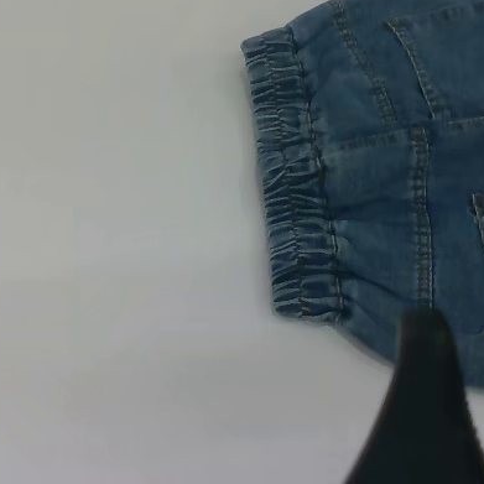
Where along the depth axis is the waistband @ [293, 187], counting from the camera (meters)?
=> 0.518
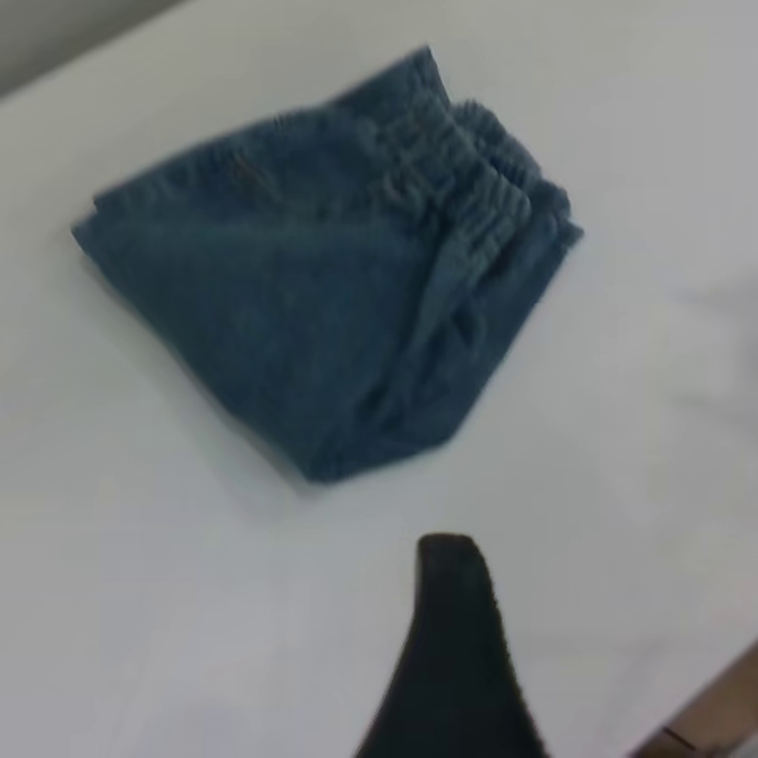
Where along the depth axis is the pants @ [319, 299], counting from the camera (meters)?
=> 0.569
